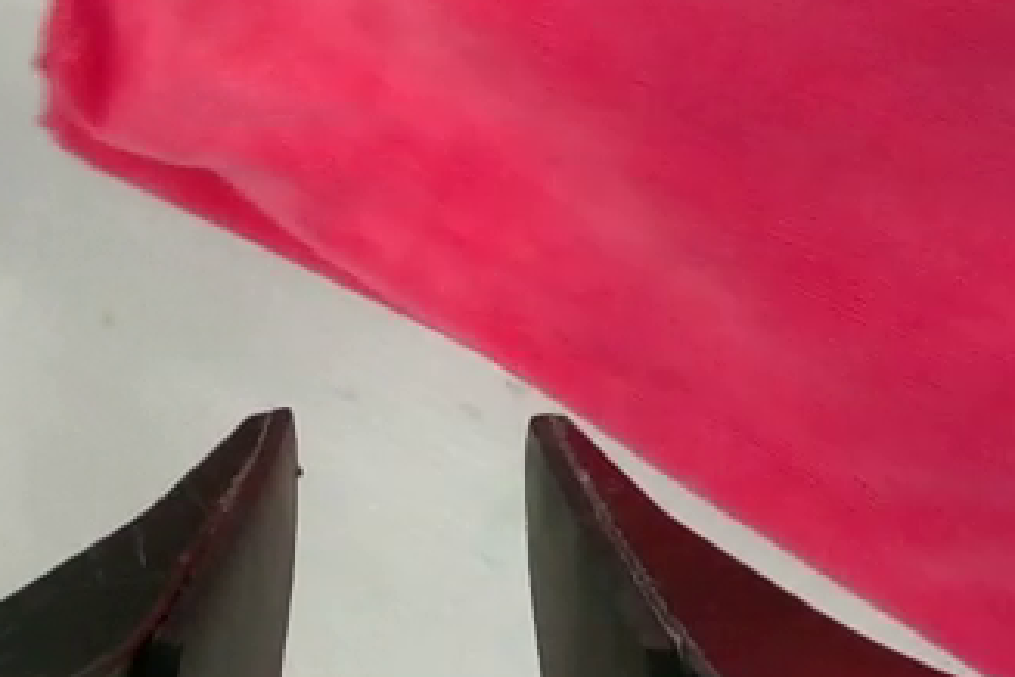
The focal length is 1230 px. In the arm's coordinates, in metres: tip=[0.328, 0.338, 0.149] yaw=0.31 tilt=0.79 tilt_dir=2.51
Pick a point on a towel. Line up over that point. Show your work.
Towel: at (879, 135)
Spot straight below the gripper: (718, 246)
Offset right in the picture ≈ 0.029 m
Offset up in the picture ≈ 0.025 m
Picture right, in the arm's axes = (cos(yaw), sin(yaw)) = (cos(0.31), sin(0.31)) = (0.952, 0.305)
Picture up, in the arm's axes = (-sin(yaw), cos(yaw)) = (-0.305, 0.952)
Move = offset right × picture right + offset up × picture up = 0.029 × (0.952, 0.305) + 0.025 × (-0.305, 0.952) = (0.020, 0.033) m
Goal = tip + move = (0.328, 0.338) + (0.020, 0.033) = (0.348, 0.371) m
Distance to move = √(0.020² + 0.033²) = 0.039 m
Lined up before moving (within 0.02 m)? 0.039 ≥ 0.02, so no
